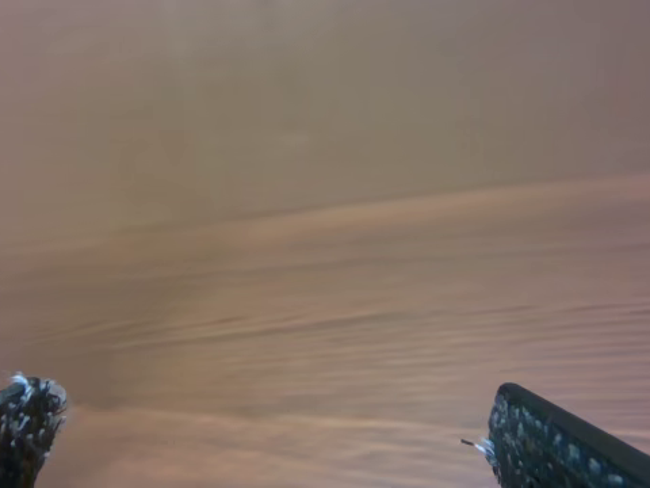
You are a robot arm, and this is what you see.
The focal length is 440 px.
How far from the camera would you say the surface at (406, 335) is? ~37.6 cm
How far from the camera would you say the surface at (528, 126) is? ~55.9 cm
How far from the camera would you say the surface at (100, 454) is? ~31.7 cm
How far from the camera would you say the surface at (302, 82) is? ~57.3 cm
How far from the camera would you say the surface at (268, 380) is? ~35.8 cm
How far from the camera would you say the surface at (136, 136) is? ~64.6 cm
